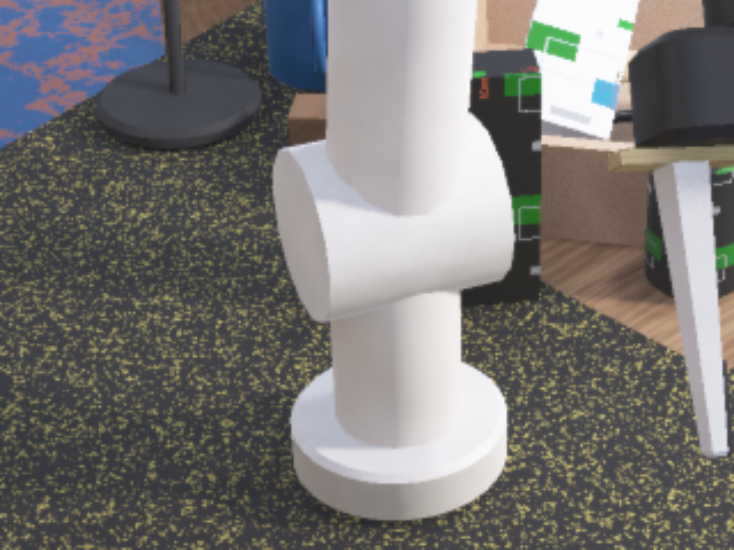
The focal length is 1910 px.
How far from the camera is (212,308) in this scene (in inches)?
50.46

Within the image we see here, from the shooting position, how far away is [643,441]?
114.3cm

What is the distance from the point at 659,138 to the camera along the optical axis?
0.638m

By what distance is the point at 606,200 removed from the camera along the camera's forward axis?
1311 mm

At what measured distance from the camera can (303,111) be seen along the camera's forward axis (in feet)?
4.678

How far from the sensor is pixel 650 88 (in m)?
0.641

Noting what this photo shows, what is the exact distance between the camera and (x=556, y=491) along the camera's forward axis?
3.636 feet

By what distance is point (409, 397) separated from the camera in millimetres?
1074

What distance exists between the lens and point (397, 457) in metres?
1.086
